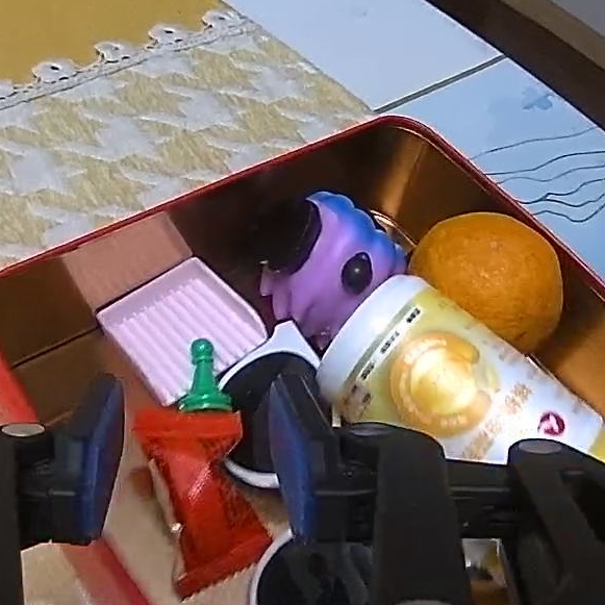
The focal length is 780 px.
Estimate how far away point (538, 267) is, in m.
0.229
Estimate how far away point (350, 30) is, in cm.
45.4
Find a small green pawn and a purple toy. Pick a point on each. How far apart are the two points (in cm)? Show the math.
Small green pawn: pixel (201, 398), depth ≈ 23.8 cm
Purple toy: pixel (328, 252), depth ≈ 24.9 cm
Difference in the image plane ≈ 6.1 cm
Depth difference = 24.9 − 23.8 = 1.1 cm
Total distance = √(difference in the image plane² + depth difference²) = √(6.1² + 1.1²) = 6.2 cm
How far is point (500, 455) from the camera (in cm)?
18.2
